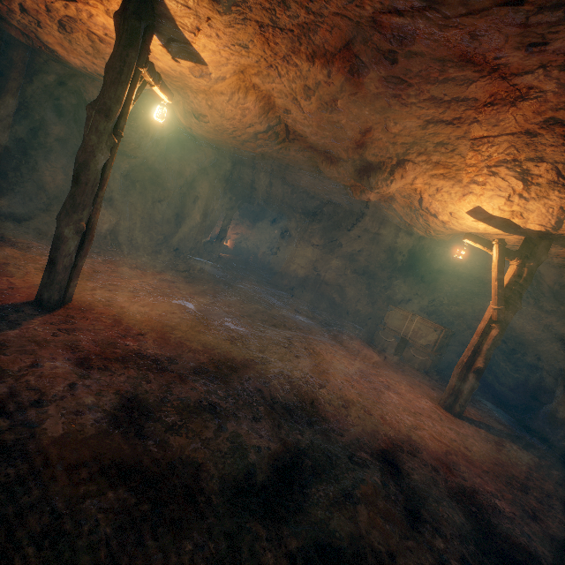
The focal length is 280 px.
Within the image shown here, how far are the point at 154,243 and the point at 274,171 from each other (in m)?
6.25

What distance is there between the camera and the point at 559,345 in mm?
9766

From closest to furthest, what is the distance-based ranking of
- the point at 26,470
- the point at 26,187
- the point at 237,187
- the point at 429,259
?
the point at 26,470 → the point at 26,187 → the point at 429,259 → the point at 237,187

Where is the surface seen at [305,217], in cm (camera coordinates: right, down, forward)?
(128, -356, 1550)

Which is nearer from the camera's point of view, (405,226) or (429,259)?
(405,226)

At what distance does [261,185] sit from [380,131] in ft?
30.1

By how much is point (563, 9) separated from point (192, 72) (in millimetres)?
6278

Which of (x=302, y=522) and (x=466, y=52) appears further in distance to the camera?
(x=466, y=52)

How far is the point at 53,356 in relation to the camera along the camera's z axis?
3.37 metres

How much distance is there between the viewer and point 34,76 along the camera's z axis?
7.91m

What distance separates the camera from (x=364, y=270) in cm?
1585

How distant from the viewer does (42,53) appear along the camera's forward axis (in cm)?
689

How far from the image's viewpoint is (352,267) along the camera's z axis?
1539cm

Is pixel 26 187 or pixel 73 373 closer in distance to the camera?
pixel 73 373

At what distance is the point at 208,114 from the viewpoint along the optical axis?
24.9 feet

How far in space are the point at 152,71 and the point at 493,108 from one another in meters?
5.46

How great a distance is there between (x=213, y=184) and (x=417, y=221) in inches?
394

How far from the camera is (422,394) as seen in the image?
743cm

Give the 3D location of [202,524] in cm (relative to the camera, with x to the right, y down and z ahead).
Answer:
(-63, 192, 224)

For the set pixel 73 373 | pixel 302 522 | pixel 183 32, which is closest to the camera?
pixel 302 522

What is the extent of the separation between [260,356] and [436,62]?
18.0 feet

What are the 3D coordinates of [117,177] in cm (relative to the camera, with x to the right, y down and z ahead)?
(-613, -389, 1052)

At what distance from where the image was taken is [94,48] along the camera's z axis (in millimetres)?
5988
